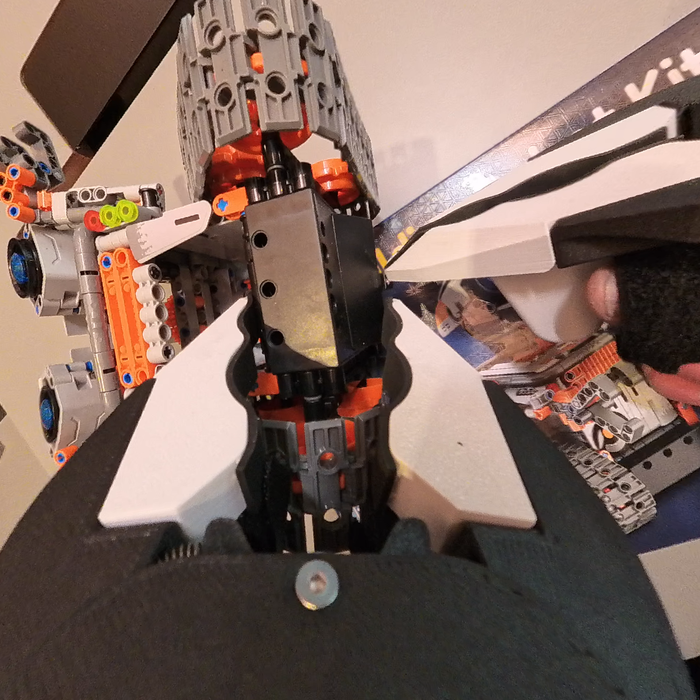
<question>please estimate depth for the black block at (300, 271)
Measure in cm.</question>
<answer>11.1 centimeters.</answer>
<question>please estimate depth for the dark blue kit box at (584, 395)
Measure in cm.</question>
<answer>19.6 centimeters.</answer>
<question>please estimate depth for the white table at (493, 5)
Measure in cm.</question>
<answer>22.2 centimeters.</answer>
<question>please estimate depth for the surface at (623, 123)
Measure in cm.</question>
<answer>13.0 centimeters.</answer>
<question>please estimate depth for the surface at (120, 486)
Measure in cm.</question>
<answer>6.3 centimeters.</answer>
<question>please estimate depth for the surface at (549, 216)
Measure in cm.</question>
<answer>10.7 centimeters.</answer>
